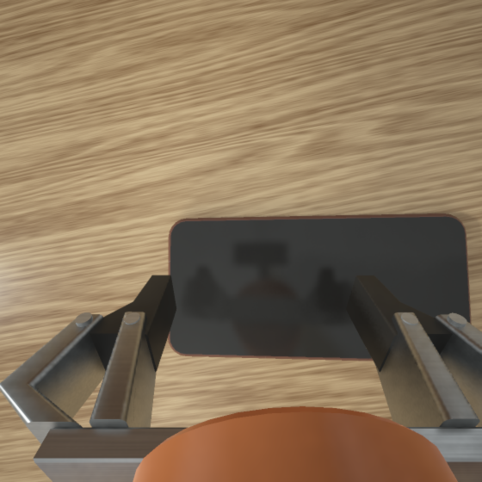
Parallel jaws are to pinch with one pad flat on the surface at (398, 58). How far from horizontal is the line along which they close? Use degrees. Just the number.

90

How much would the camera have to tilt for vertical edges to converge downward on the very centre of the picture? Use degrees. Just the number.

5

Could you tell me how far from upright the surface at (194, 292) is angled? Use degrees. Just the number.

90

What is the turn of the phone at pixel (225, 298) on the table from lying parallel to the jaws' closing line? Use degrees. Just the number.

1

